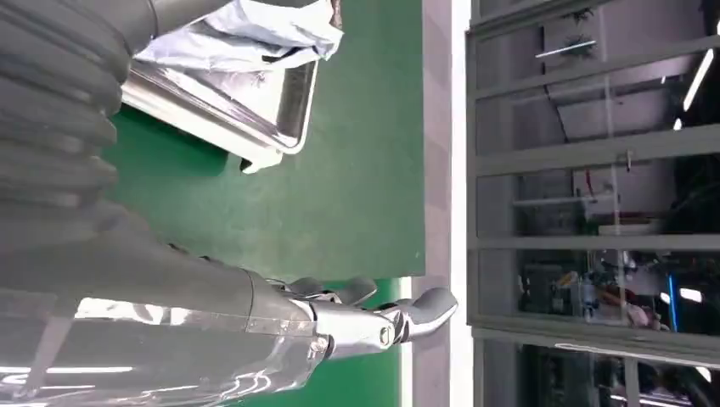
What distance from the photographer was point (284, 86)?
0.31 m

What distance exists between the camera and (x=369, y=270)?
54.9 centimetres

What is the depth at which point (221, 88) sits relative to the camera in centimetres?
26.1

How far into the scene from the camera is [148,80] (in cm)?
22.6

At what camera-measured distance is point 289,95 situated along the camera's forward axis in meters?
0.32

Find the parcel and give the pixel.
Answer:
(247,35)
